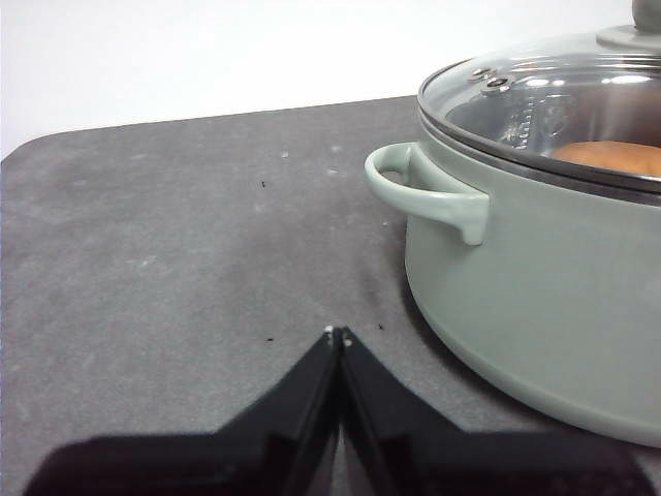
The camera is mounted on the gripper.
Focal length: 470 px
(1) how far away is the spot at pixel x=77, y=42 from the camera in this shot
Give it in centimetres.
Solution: 65.7 centimetres.
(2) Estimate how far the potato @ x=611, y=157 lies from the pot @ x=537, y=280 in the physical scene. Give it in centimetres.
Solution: Roughly 12.7 centimetres.
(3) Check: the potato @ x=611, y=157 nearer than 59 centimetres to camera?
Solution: Yes.
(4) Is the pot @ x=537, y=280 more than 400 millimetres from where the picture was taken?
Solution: No.
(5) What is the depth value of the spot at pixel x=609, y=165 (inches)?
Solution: The spot at pixel x=609, y=165 sits about 10.2 inches away.
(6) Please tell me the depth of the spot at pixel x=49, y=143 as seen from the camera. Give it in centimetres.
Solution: The spot at pixel x=49, y=143 sits about 67.0 centimetres away.
